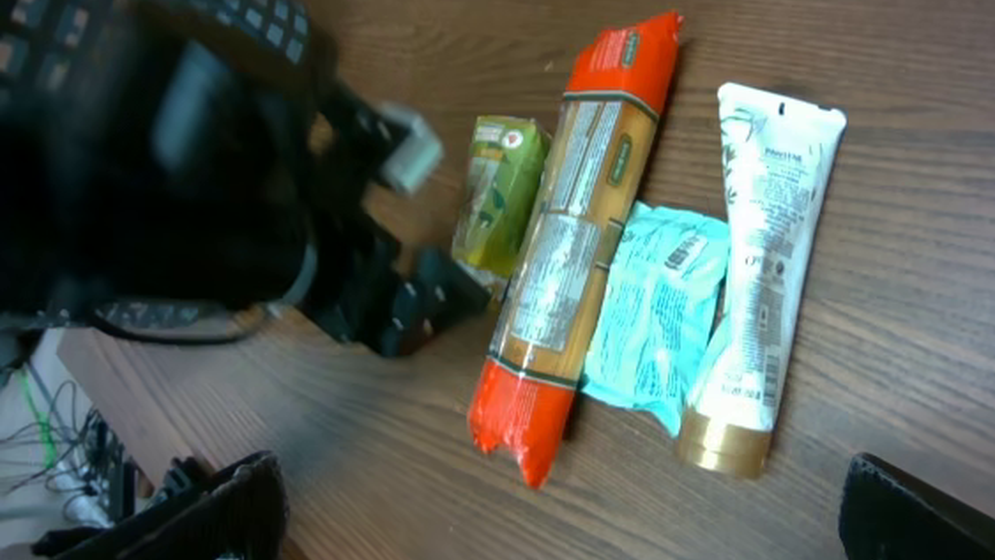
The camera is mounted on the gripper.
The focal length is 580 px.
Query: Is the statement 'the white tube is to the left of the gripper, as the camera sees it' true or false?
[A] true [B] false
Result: [B] false
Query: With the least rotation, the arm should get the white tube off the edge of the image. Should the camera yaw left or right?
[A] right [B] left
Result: [B] left
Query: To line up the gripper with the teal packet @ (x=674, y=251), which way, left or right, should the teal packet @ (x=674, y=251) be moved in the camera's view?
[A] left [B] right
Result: [A] left
